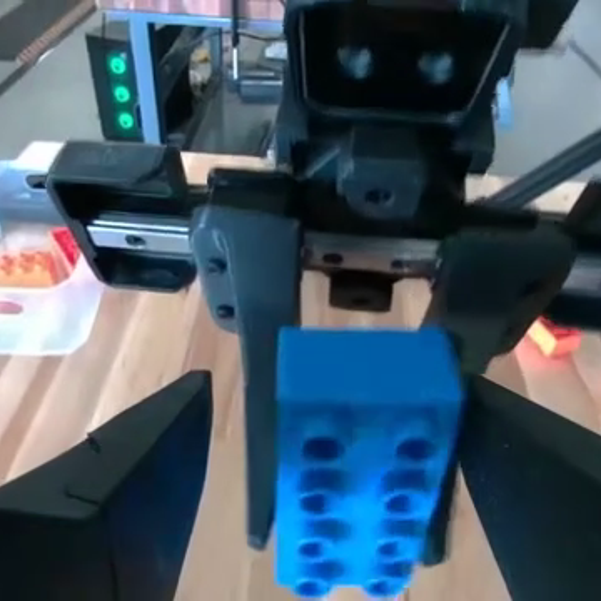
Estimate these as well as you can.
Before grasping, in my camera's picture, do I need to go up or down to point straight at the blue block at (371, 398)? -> Up
